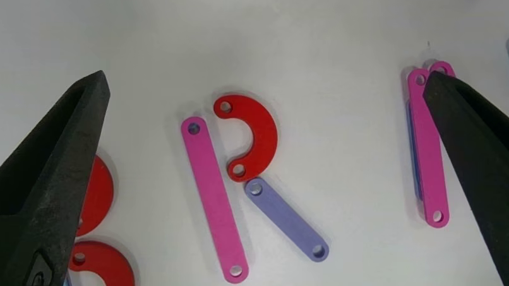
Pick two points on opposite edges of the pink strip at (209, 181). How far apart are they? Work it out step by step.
Physical size ≈ 13.1 cm
Edges: (190, 117), (239, 281)
Size in pixels = √((239 - 190)² + (281 - 117)²) = 171 px
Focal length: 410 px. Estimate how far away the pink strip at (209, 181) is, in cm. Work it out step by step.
Distance from the camera = focal length × physical size / size in pixels = 410 × 13.1 / 171 = 31.4 cm
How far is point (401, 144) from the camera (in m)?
0.339
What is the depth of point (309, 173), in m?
0.330
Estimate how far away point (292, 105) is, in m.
0.331
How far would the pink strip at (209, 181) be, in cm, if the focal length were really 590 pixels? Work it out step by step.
Distance from the camera = focal length × physical size / size in pixels = 590 × 13.1 / 171 = 45.2 cm
